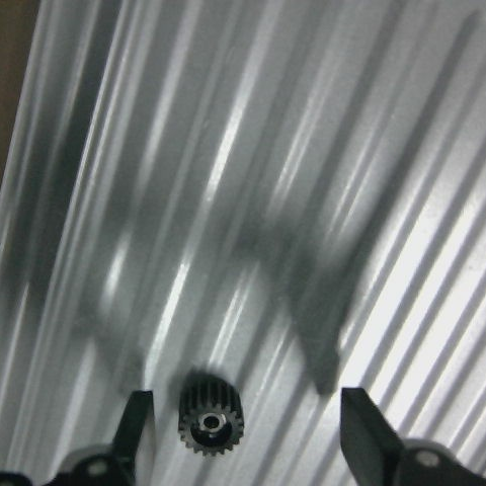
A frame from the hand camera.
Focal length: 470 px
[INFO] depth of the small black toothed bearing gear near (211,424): 153 mm
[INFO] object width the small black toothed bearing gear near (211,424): 20 mm
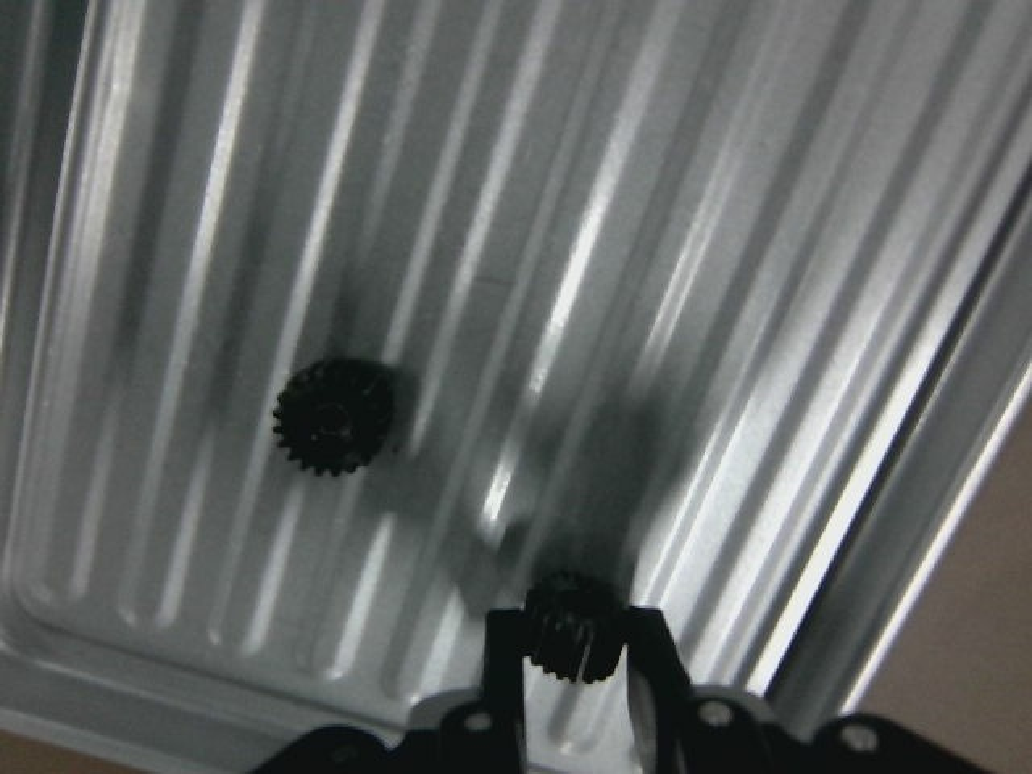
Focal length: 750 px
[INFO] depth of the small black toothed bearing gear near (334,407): 142 mm
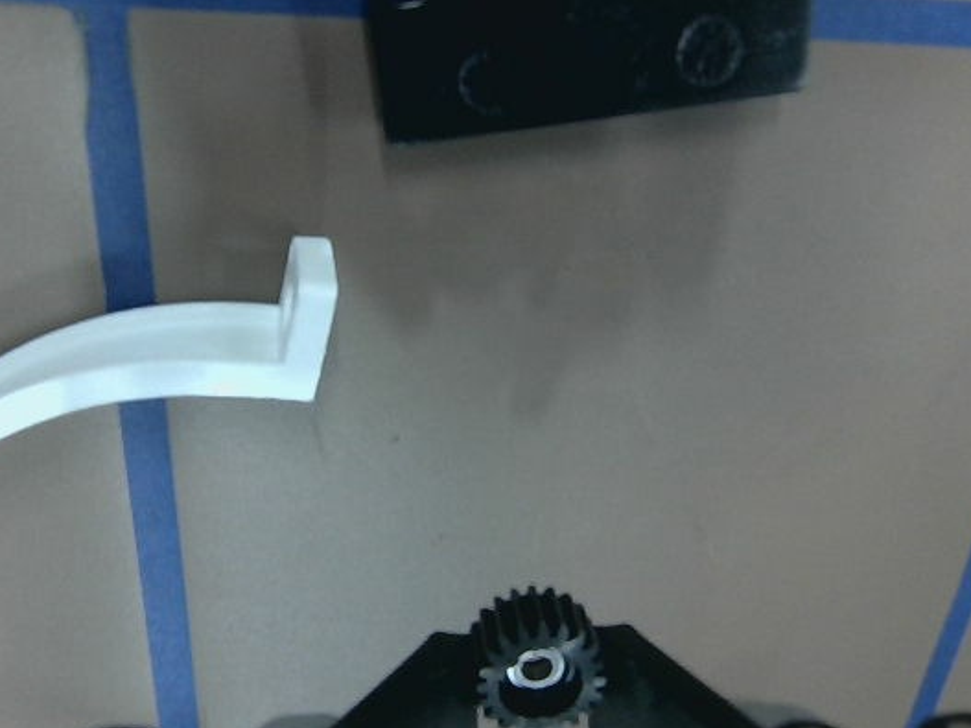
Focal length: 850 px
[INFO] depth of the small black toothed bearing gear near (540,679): 140 mm
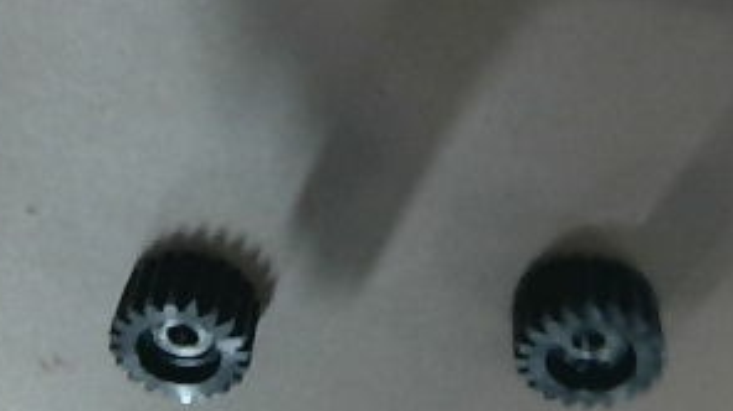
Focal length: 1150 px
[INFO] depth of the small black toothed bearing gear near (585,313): 163 mm
